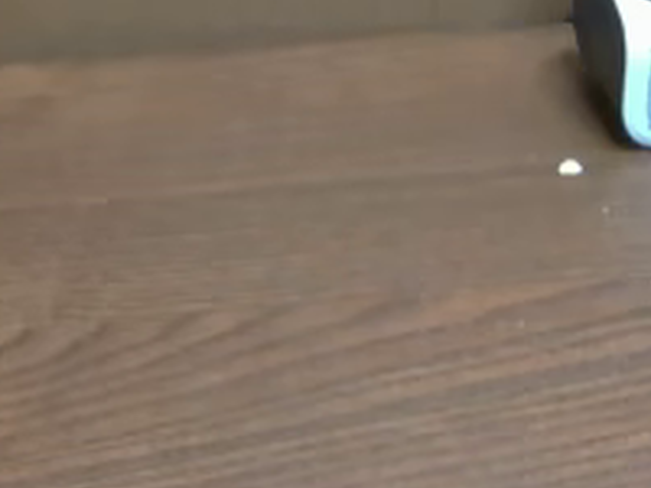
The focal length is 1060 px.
[request] If I'm looking through this camera, how far away is point (551,50)?
A: 60.4 centimetres
B: 36.3 centimetres
[reply] A: 60.4 centimetres
[request] how about point (30,206), is it farther than 80 centimetres from the camera
A: No
B: Yes
[reply] A: No
[request] What depth would a depth sensor at the camera report for point (639,431)?
A: 20.2 centimetres
B: 35.1 centimetres
C: 105.9 centimetres
D: 60.9 centimetres
[reply] B: 35.1 centimetres
[request] dist point (30,206) to point (196,294)?
A: 22.3 centimetres
B: 47.2 centimetres
C: 10.5 centimetres
[reply] C: 10.5 centimetres
[request] Let me check the distance from point (144,297) to point (408,53).
A: 42.6 centimetres
B: 26.0 centimetres
C: 9.7 centimetres
D: 15.9 centimetres
[reply] B: 26.0 centimetres
[request] please estimate depth for point (222,261)
A: 86.6 centimetres
B: 42.9 centimetres
C: 60.9 centimetres
[reply] B: 42.9 centimetres
[request] When you look at this photo, can you tell me which of the two, point (408,53) or point (144,297), is positioned farther away from the camera that took it?
A: point (408,53)
B: point (144,297)
[reply] A: point (408,53)
[request] distance camera point (196,294)
A: 41.1 centimetres
B: 78.1 centimetres
[reply] A: 41.1 centimetres
